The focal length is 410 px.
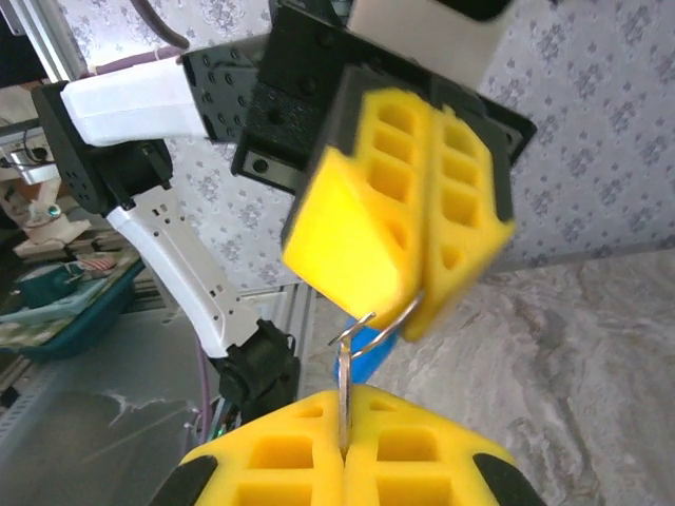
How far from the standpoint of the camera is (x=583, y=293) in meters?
0.65

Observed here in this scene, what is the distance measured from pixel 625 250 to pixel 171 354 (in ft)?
2.82

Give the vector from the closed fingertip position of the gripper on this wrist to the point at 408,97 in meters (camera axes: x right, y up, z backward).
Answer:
(0.018, 0.078, -0.020)

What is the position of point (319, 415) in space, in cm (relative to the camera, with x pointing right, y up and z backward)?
(-0.4, -3.1, -7.8)

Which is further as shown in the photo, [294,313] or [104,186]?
[294,313]

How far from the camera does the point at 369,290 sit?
0.09m

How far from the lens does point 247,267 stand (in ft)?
2.70

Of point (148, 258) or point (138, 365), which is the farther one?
point (138, 365)

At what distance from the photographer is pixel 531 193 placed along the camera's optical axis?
2.372 feet

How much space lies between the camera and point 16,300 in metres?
0.77

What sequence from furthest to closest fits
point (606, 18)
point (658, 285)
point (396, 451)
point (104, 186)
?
point (658, 285) → point (606, 18) → point (104, 186) → point (396, 451)

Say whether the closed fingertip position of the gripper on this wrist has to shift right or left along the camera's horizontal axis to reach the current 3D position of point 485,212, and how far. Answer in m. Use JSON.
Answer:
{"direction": "right", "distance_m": 0.035}

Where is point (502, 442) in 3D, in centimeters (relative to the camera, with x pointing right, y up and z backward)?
(18.7, -21.6, -46.7)

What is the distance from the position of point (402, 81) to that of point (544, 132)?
642 millimetres

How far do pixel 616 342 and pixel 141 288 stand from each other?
88.6 centimetres

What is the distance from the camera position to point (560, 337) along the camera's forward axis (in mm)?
581

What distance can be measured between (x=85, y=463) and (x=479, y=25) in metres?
0.68

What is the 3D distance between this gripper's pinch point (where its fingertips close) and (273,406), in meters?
0.46

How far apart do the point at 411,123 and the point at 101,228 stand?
1.40m

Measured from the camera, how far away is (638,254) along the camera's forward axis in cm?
70.6

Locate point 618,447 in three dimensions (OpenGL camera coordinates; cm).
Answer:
(29.9, -20.8, -43.6)

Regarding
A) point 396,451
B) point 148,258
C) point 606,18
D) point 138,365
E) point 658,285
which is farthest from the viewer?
point 138,365

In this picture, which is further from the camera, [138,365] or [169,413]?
[138,365]

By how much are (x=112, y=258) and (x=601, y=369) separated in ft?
3.05

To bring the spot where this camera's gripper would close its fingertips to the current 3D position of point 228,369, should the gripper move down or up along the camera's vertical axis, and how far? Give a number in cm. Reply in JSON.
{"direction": "down", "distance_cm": 9.7}

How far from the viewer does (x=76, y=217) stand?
1.31 metres

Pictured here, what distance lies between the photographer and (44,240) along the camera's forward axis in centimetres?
120.2
